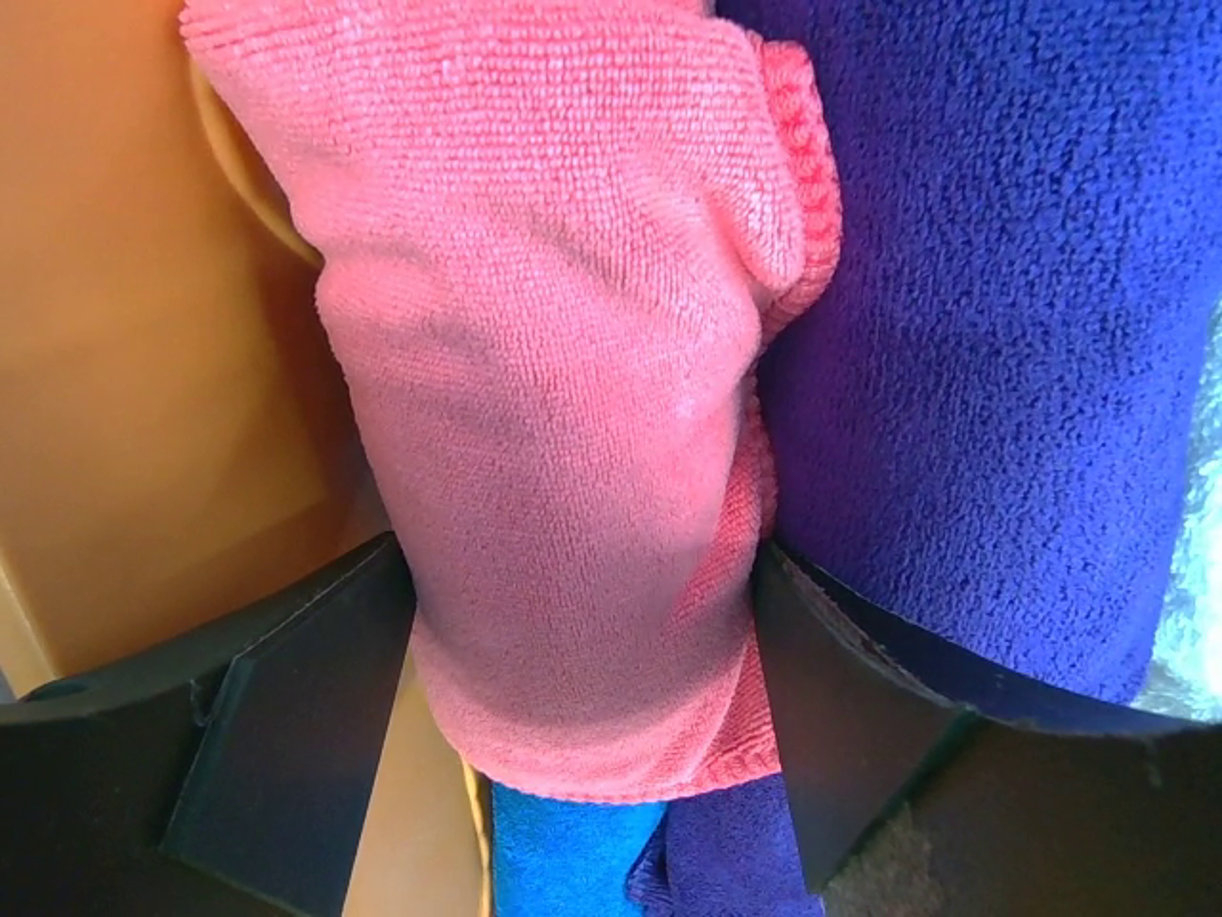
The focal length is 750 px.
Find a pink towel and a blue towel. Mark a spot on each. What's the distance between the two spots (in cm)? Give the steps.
Pink towel: at (554, 195), depth ≈ 8.7 cm
Blue towel: at (562, 854), depth ≈ 24.3 cm
Offset in the image plane ≈ 15.8 cm
Depth offset = 24.3 - 8.7 = 15.6 cm
Distance = √(offset in the image plane² + depth offset²) = √(15.8² + 15.6²) = 22.2 cm
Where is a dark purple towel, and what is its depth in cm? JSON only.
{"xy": [978, 405], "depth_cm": 10.3}
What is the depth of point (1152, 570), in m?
0.117
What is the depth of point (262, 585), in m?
0.122
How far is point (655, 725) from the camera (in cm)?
14.0
